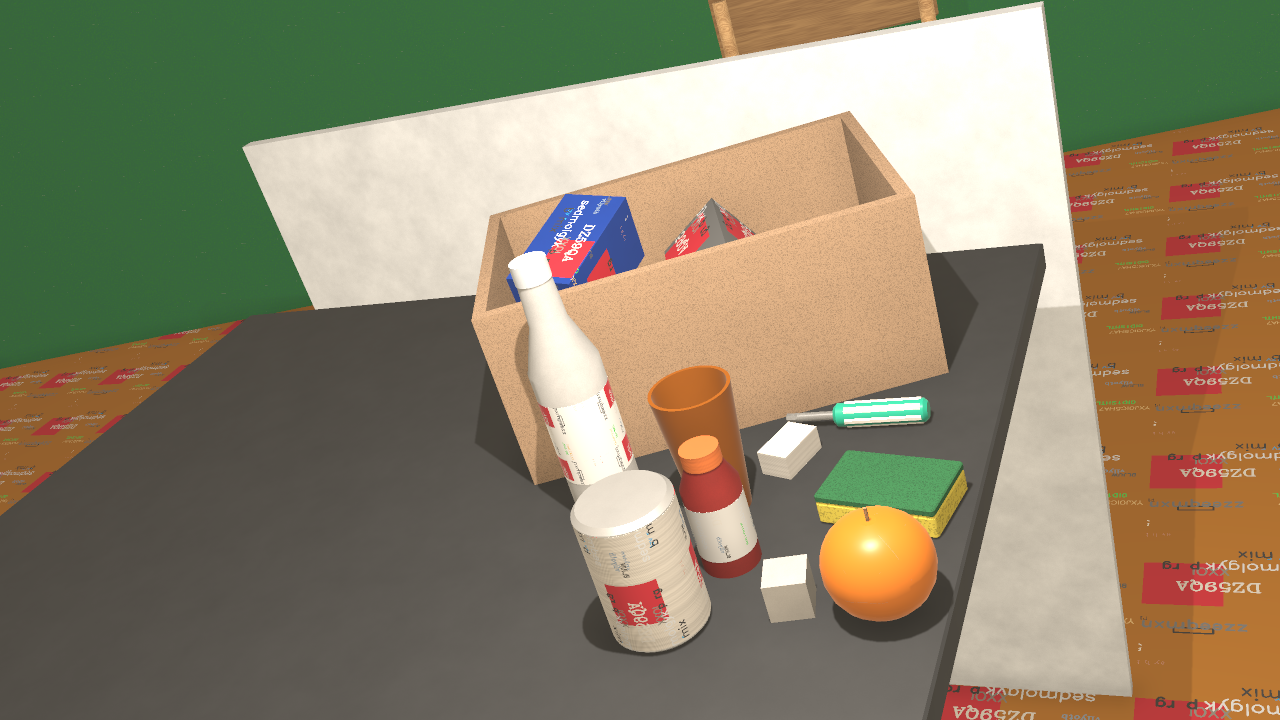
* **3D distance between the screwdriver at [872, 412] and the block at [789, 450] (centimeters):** 8.2
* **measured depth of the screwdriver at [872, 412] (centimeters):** 101.4
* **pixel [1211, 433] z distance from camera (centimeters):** 210.9
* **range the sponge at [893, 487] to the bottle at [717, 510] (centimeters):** 13.5
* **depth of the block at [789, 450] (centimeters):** 99.0
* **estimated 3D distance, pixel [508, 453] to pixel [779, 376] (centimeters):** 27.7
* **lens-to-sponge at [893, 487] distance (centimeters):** 89.9
